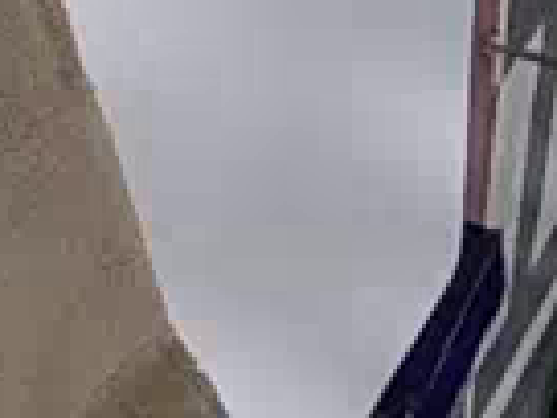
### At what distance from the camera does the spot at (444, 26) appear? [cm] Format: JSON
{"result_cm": 63.9}

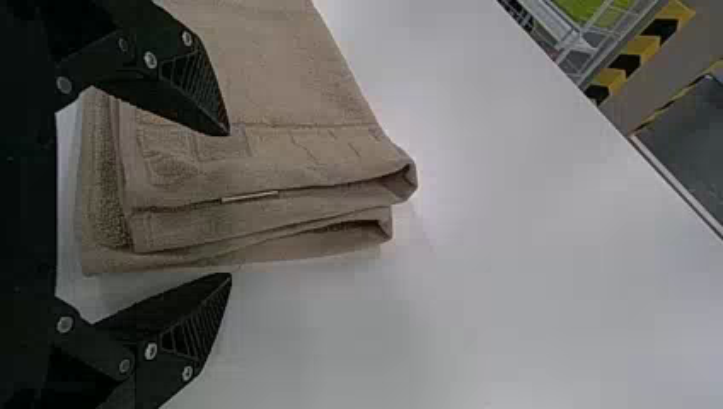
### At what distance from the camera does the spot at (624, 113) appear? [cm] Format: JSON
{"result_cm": 227.9}

